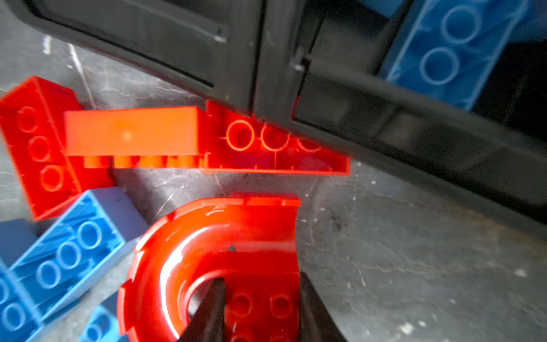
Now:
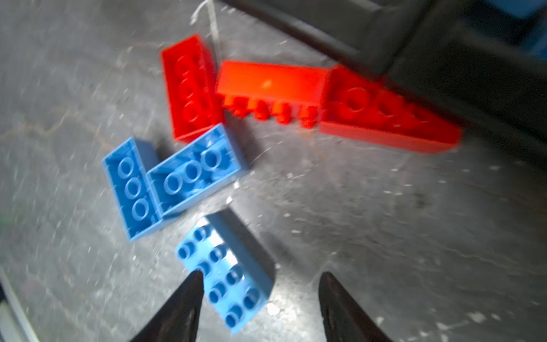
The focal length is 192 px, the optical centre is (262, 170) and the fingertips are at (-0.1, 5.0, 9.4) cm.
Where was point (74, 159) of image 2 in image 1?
out of view
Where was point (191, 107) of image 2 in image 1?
[49, 173]
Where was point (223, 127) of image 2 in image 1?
[92, 195]
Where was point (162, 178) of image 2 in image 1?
[33, 270]
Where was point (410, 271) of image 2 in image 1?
[340, 299]
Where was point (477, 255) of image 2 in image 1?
[396, 267]
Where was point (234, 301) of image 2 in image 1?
out of view
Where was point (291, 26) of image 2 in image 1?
[136, 62]
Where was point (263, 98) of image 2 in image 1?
[129, 154]
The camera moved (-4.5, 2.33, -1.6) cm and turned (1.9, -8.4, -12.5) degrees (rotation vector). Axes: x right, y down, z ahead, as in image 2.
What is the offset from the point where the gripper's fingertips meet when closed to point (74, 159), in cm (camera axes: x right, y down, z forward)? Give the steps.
Same point in image 1: out of view, so can't triangulate
Estimated depth ≈ 18.8 cm
Right of the camera = (x − centre x) × depth ÷ focal length = (74 − 262) × 18.8 ÷ 192 = -18.4 cm
Down from the camera = (y − centre y) × depth ÷ focal length = (159 − 170) × 18.8 ÷ 192 = -1.1 cm
Offset = (right, down, depth) − fingertips = (-18.4, -1.1, 18.8) − (-0.1, 5.0, 9.4) = (-18.3, -6.1, 9.4) cm
If I closed now, would that point be between the fingertips? no
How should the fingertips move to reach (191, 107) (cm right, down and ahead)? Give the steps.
Same point in image 1: (49, 173)
Lens distortion: small
With the camera's turn undone = (49, 173) rotated by (-1.9, 8.4, 12.5) degrees = (107, 141)
Disparity in x = 107 − 191 = -84 px
Pixels from centre = 107 − 262 = -155 px
Depth = (focal length × move right − pixels from centre × move ahead) ÷ disparity = (192 × (-4.5) − (-155) × (-1.6)) ÷ (-84) = (-864 − 248) ÷ (-84) = -1112 ÷ (-84) = 13.2 cm
Right of the camera ≈ -4.9 cm
Down from the camera ≈ -4.1 cm
Offset = (right, down, depth) − fingertips = (-4.9, -4.1, 13.2) − (-0.1, 5.0, 9.4) = (-4.8, -9.1, 3.8) cm
If I closed now, would that point be between the fingertips? no
